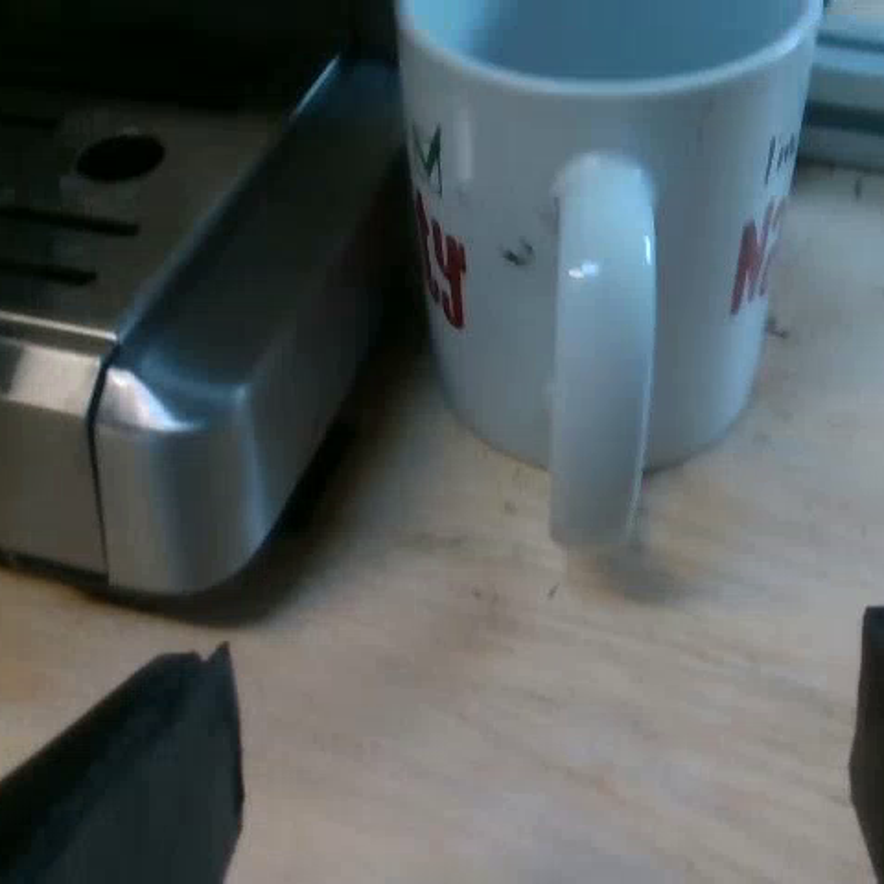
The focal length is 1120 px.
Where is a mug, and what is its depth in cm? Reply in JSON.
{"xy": [595, 221], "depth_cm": 19.2}
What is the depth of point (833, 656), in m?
0.23
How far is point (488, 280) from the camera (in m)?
0.23
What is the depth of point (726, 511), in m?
0.25
